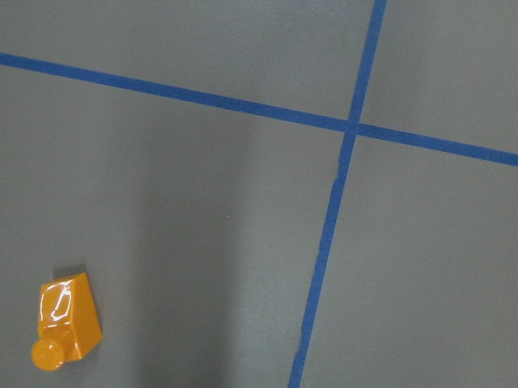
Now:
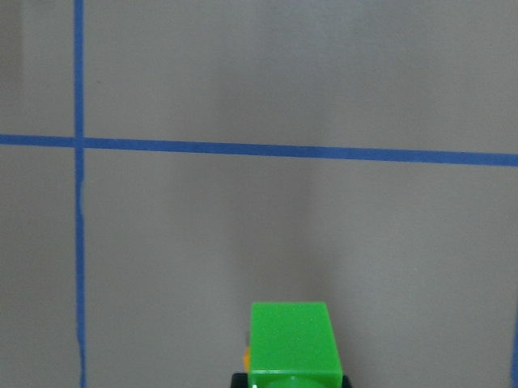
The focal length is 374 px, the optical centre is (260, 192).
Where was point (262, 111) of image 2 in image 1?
[97, 36]
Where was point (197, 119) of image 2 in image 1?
[29, 32]
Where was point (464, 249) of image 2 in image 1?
[274, 203]
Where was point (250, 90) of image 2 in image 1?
[87, 12]
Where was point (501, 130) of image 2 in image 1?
[320, 92]
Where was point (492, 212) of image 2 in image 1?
[303, 170]
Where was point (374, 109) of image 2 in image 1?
[207, 52]
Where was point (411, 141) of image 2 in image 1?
[238, 90]
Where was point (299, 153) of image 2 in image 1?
[128, 85]
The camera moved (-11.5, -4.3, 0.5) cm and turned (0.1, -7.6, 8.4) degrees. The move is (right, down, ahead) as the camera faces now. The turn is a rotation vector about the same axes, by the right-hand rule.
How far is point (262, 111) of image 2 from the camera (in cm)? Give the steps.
Match in image 1: (97, 36)
Lens distortion: small
Without the rotation = (97, 36) rotated by (-0.1, 7.6, -8.4) degrees = (134, 65)
Disparity in x = 134 − 262 = -128 px
Pixels from centre = 134 − 260 = -126 px
Depth = (focal length × move right − pixels from centre × move ahead) ÷ disparity = (374 × (-11.5) − (-126) × 0.5) ÷ (-128) = (-4301 − (-63)) ÷ (-128) = -4238 ÷ (-128) = 33.1 cm
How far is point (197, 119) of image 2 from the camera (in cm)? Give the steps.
Match in image 1: (29, 32)
Lens distortion: small
Without the rotation = (29, 32) rotated by (-0.1, 7.6, -8.4) degrees = (74, 74)
Disparity in x = 74 − 197 = -123 px
Pixels from centre = 74 − 260 = -186 px
Depth = (focal length × move right − pixels from centre × move ahead) ÷ disparity = (374 × (-11.5) − (-186) × 0.5) ÷ (-123) = (-4301 − (-93)) ÷ (-123) = -4208 ÷ (-123) = 34.2 cm
